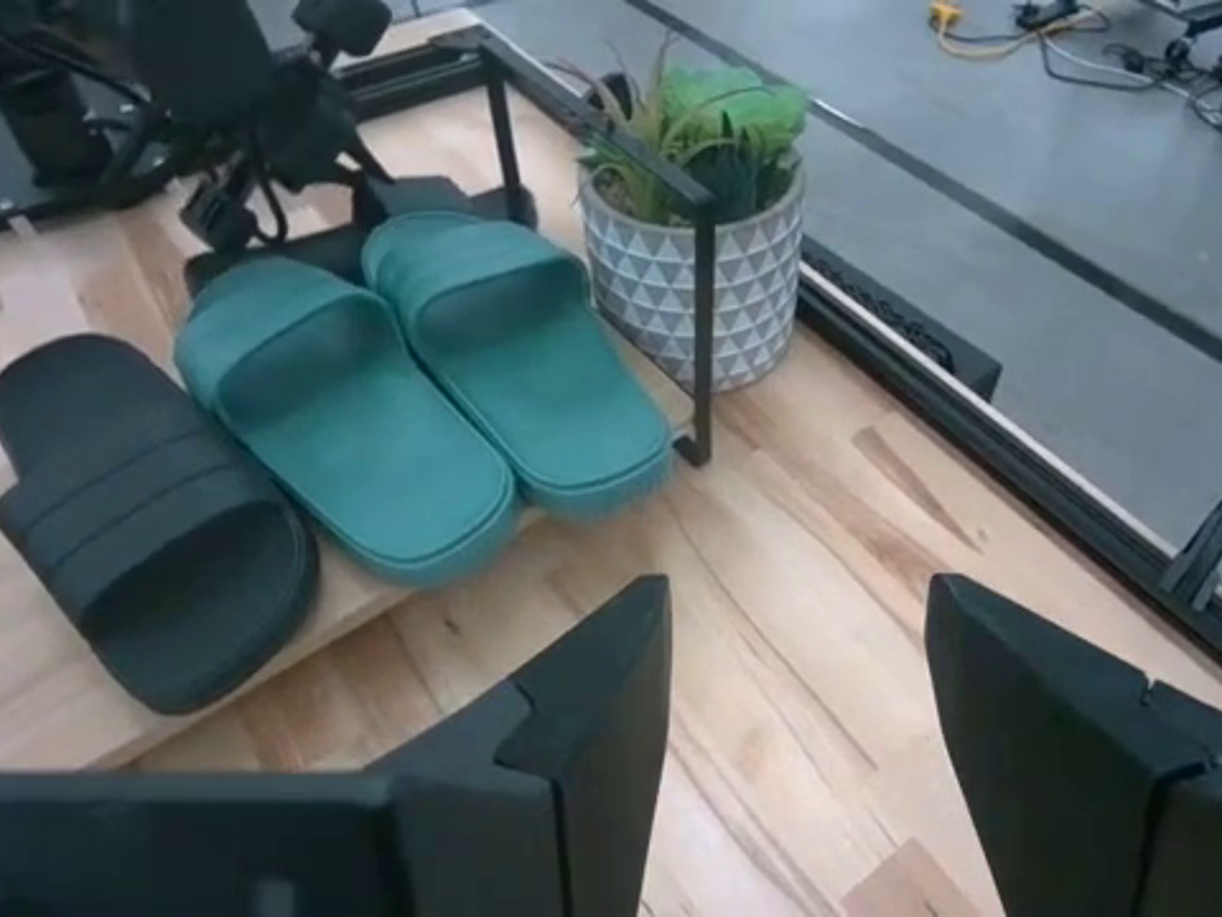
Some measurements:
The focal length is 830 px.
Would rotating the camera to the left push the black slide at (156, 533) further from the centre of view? no
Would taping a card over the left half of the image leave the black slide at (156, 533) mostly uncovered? no
